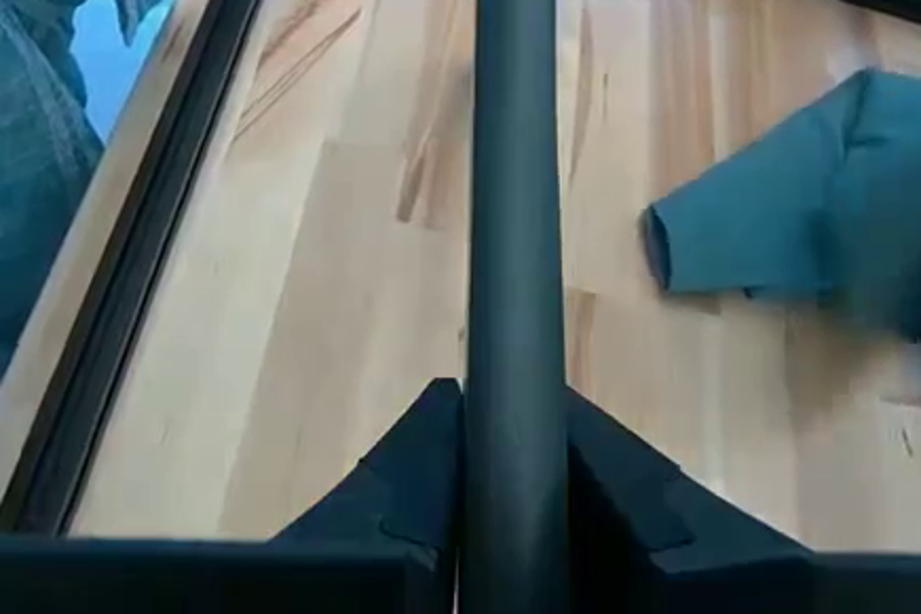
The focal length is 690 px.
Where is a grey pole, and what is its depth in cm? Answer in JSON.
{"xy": [514, 562], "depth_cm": 7.3}
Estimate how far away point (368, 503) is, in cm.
6.5
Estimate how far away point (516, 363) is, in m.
0.081
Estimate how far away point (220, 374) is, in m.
0.297
